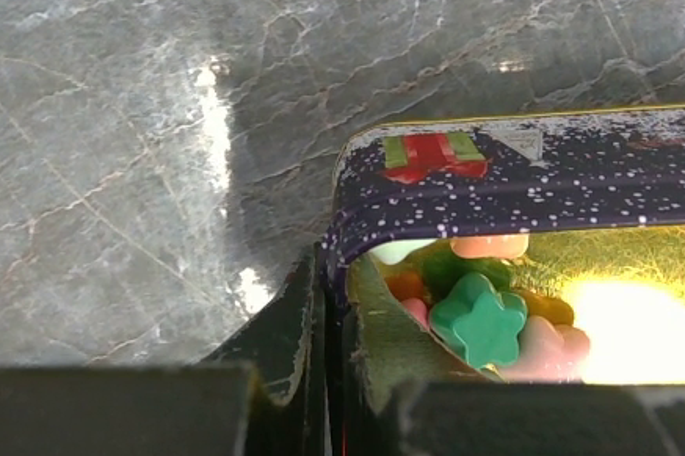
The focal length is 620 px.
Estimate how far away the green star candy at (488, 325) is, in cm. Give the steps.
True size ≈ 2.3 cm
Endpoints: (450, 294), (518, 350)
Size in the image = √((518 − 450)² + (350 − 294)²) = 88 px
Distance from the camera = focal length × true size ÷ size in the image = 620 × 2.3 ÷ 88 = 16.2 cm
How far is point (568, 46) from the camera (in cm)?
15.8
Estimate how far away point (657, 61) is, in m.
0.16
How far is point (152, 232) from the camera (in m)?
0.17
